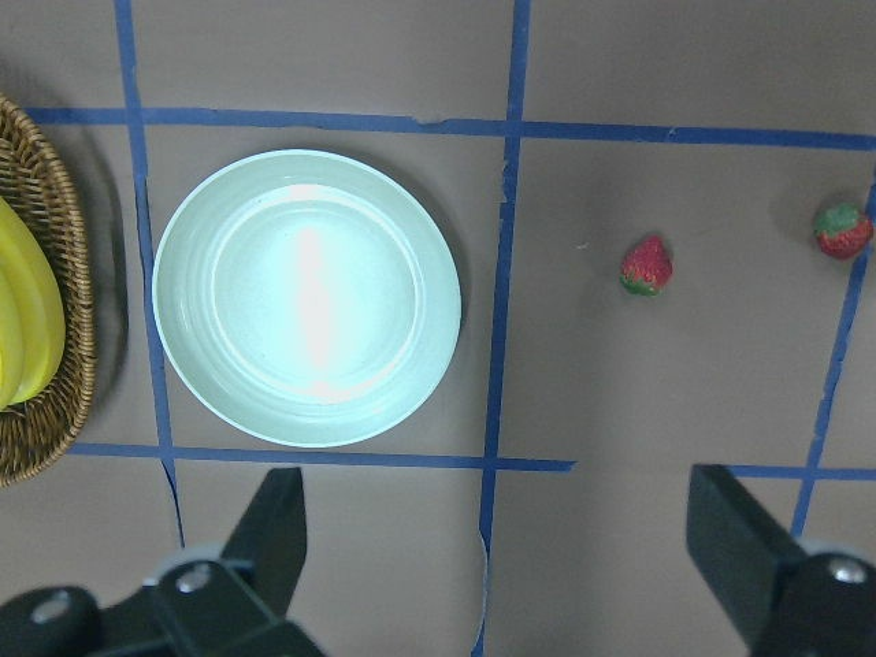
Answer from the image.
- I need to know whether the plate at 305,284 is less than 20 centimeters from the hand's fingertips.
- No.
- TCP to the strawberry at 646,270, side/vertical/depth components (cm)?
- 10.7 centimeters to the right, then 2.3 centimeters up, then 25.4 centimeters forward.
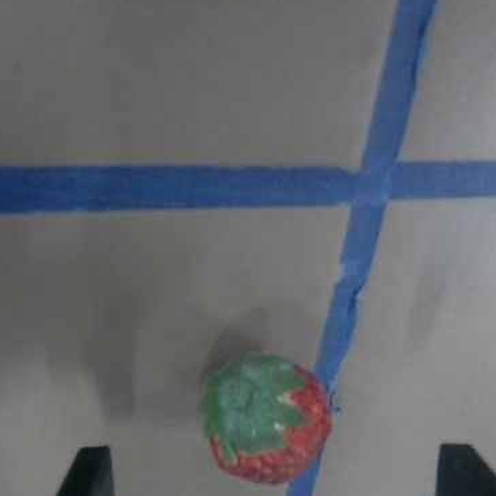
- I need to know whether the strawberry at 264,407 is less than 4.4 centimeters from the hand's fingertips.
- Yes.
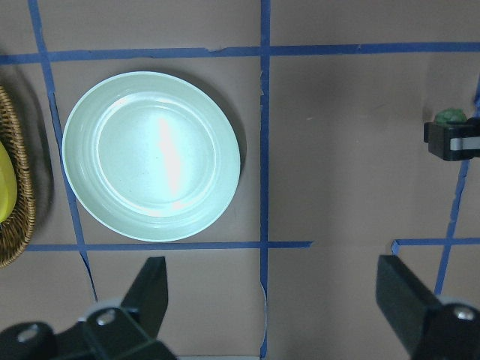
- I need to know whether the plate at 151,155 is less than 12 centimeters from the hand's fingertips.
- No.
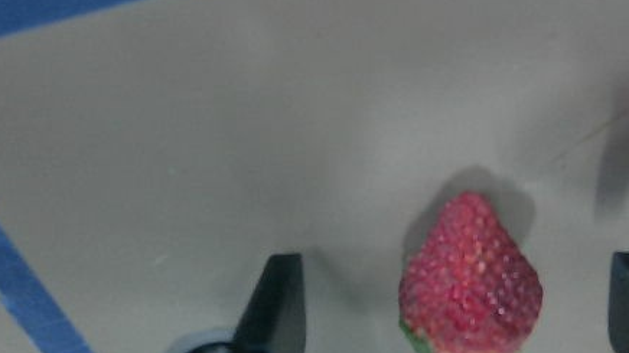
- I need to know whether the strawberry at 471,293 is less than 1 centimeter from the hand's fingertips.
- No.
